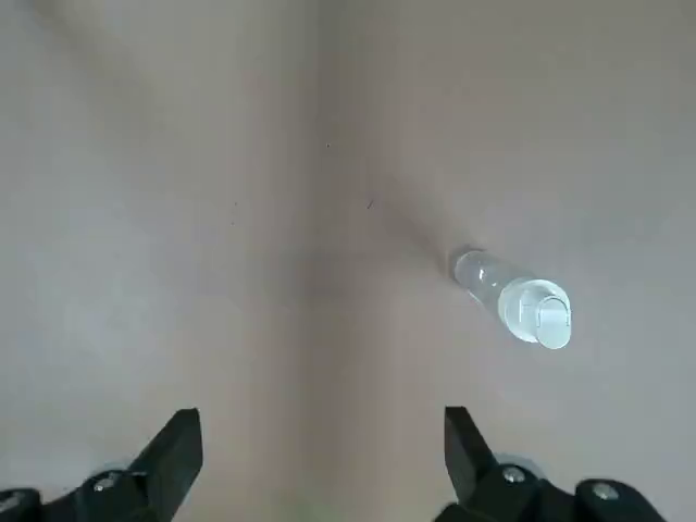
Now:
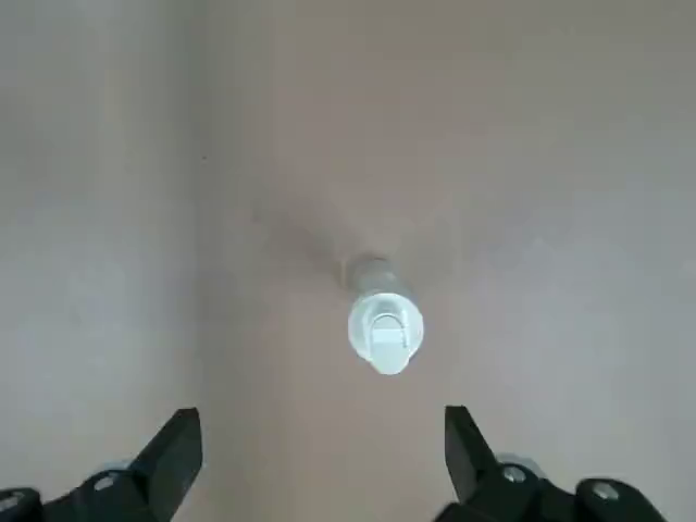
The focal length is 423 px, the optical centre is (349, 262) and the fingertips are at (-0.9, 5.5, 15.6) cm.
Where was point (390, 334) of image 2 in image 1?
[556, 315]
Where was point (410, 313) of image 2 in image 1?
[564, 298]
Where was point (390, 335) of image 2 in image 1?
[556, 315]
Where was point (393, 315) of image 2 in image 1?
[558, 298]
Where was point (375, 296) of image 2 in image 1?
[532, 281]
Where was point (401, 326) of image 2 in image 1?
[565, 308]
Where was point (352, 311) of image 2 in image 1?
[505, 294]
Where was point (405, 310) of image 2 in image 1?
[560, 294]
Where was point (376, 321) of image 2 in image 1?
[544, 303]
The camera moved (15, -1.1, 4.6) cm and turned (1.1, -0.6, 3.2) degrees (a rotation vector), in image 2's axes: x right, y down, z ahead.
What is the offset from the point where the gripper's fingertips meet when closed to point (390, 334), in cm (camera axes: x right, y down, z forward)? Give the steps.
Same point in image 1: (556, 315)
Lens distortion: small
Corrected for the turn = (556, 315) rotated by (-1.1, 0.6, -3.2) degrees = (565, 312)
Parallax in x = 565 − 390 = 175 px
Pixels from centre = 565 − 349 = 216 px
Depth = (focal length × move right − pixels from centre × move ahead) ÷ parallax = (423 × 15 − 216 × 4.6) ÷ 175 = (6345 − 993.6) ÷ 175 = 5351.4 ÷ 175 = 30.6 cm
Right of the camera = (x − centre x) × depth ÷ focal length = (390 − 349) × 30.6 ÷ 423 = 3.0 cm
Down from the camera = (y − centre y) × depth ÷ focal length = (334 − 262) × 30.6 ÷ 423 = 5.2 cm
From the fingertips = (right, down, depth) − fingertips = (3.0, 5.2, 30.6) − (-0.9, 5.5, 15.6) = (3.9, -0.3, 15.0) cm
Would closing now pinch that exact spot? no
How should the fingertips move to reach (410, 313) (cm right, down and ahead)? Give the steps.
Same point in image 1: (564, 298)
Lens distortion: small
Corrected for the turn = (564, 298) rotated by (-1.1, 0.6, -3.2) degrees = (572, 294)
Parallax in x = 572 − 410 = 162 px
Pixels from centre = 572 − 349 = 223 px
Depth = (focal length × move right − pixels from centre × move ahead) ÷ parallax = (423 × 15 − 223 × 4.6) ÷ 162 = (6345 − 1025.8) ÷ 162 = 5319.2 ÷ 162 = 32.8 cm
Right of the camera = (x − centre x) × depth ÷ focal length = (410 − 349) × 32.8 ÷ 423 = 4.7 cm
Down from the camera = (y − centre y) × depth ÷ focal length = (313 − 262) × 32.8 ÷ 423 = 4.0 cm
From the fingertips = (right, down, depth) − fingertips = (4.7, 4.0, 32.8) − (-0.9, 5.5, 15.6) = (5.6, -1.5, 17.2) cm
Would closing now pinch that exact spot? no
